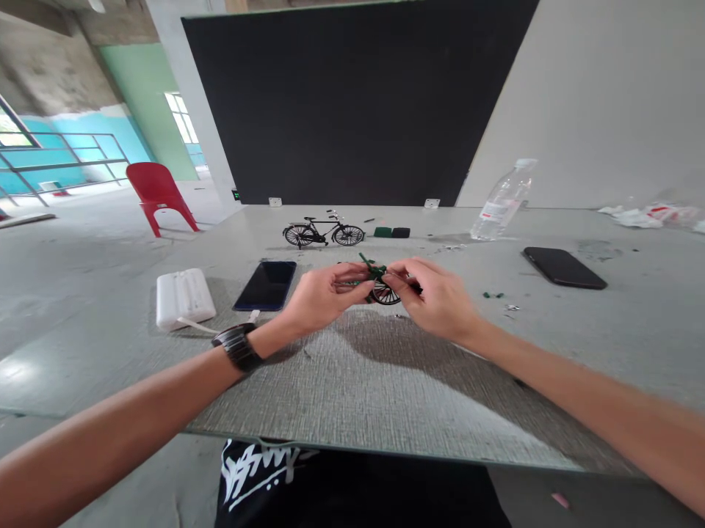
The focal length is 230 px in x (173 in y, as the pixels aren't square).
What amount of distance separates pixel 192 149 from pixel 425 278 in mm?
7086

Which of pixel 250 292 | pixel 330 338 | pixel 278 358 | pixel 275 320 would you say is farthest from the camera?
pixel 250 292

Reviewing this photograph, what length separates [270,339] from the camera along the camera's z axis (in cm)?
22.6

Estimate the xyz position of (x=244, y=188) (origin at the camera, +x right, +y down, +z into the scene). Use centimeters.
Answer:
(-39.4, -36.2, 78.1)

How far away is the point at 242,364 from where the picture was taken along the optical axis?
0.695 ft

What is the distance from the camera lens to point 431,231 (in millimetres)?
641

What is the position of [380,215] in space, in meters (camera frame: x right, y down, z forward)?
(0.087, -0.209, 0.752)

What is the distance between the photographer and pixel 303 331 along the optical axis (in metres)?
0.233

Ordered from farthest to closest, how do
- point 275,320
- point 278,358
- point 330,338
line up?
1. point 330,338
2. point 278,358
3. point 275,320

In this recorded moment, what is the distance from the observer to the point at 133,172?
1.846 metres

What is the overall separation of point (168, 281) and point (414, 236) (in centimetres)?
54.0

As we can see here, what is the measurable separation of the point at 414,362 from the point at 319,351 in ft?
0.364

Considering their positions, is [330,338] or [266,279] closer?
[330,338]

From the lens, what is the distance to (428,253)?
518mm

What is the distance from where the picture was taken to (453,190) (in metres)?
0.812

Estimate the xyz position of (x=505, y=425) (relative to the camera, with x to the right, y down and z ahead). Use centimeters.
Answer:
(13.6, 19.3, 22.6)

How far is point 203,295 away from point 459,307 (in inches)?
13.24

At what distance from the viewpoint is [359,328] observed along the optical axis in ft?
1.033

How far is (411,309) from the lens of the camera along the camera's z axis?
25.4 cm

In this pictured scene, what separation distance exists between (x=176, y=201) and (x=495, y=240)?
2675mm

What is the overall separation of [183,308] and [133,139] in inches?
240.40

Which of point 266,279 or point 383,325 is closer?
point 383,325
